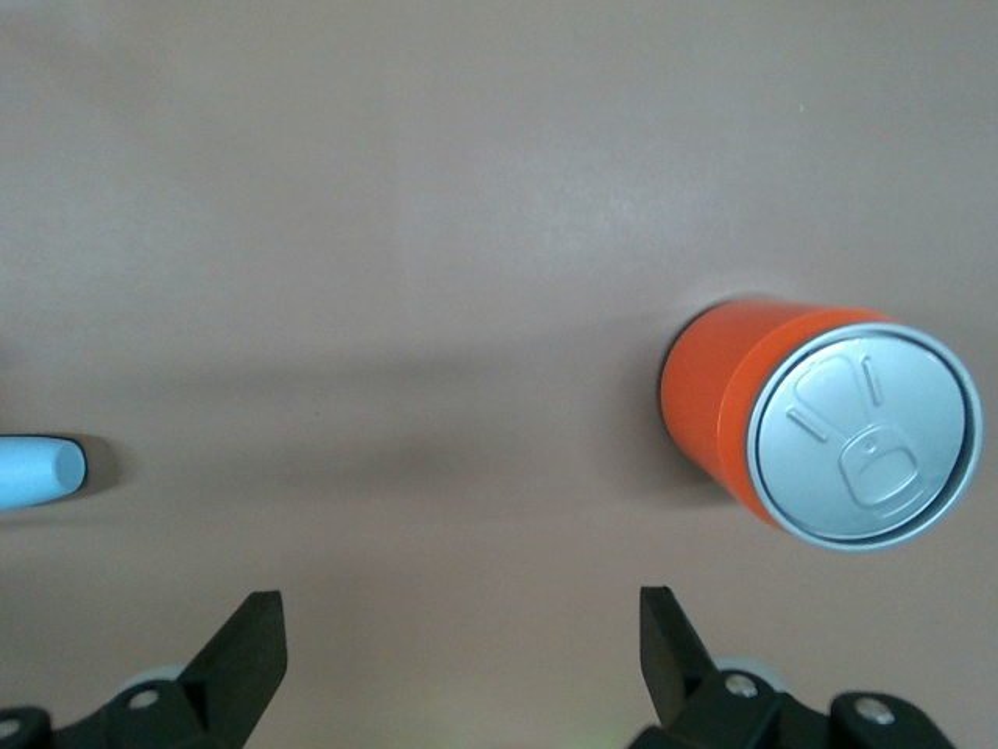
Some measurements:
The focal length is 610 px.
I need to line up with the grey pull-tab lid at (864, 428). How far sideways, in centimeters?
right by 26.5 centimeters
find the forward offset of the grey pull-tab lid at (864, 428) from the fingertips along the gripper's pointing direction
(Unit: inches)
9.9 inches
